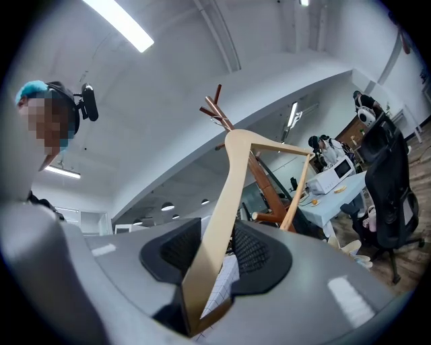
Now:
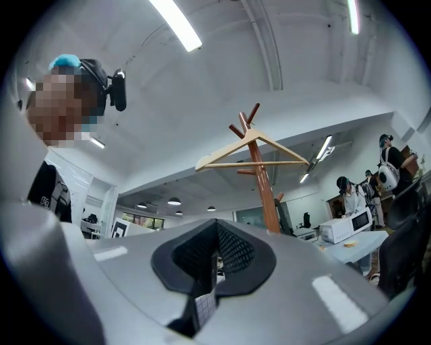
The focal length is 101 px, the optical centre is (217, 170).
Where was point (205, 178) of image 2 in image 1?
[188, 174]
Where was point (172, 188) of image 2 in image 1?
[161, 194]
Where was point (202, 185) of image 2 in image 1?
[188, 182]
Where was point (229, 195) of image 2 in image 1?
[217, 183]
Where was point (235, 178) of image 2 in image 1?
[217, 165]
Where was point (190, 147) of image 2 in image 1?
[165, 147]
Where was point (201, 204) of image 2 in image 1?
[194, 200]
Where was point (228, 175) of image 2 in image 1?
[210, 164]
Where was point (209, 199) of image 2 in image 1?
[199, 193]
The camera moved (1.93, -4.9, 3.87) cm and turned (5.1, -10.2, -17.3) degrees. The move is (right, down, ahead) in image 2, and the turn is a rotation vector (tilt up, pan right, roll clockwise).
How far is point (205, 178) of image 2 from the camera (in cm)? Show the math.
In image 1: (188, 174)
Lens distortion: small
Corrected for the turn = (188, 174) rotated by (-5.1, 10.2, 17.3) degrees = (205, 177)
Shift in y = 177 - 178 = -1 px, too small to triangulate
Estimated depth ~ 459.0 cm
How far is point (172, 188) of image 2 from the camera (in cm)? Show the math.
In image 1: (161, 194)
Lens distortion: too large to triangulate
Estimated depth ~ 521.7 cm
